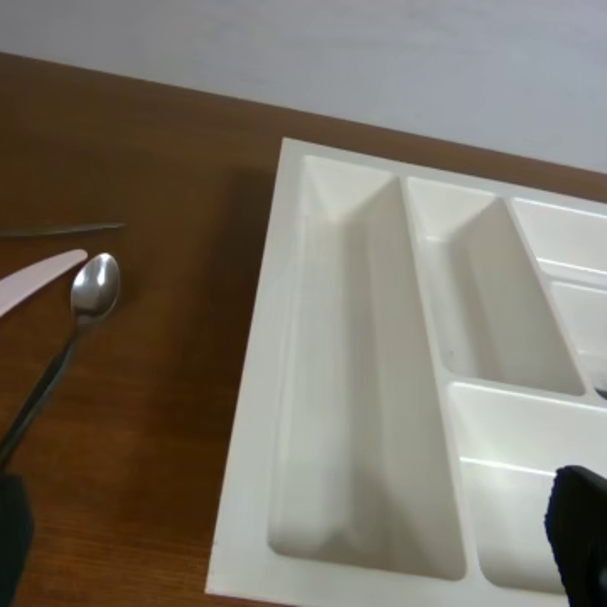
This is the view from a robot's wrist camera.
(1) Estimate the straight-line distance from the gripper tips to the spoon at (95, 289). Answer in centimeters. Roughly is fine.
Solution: 24 centimetres
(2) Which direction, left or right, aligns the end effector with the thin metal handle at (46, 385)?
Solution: left
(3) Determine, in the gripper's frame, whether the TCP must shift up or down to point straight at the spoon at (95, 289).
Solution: down
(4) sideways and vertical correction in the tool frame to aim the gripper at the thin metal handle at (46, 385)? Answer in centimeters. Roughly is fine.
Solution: left by 12 centimetres, down by 8 centimetres
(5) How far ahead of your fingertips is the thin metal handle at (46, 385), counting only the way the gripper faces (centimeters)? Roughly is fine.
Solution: 15 centimetres
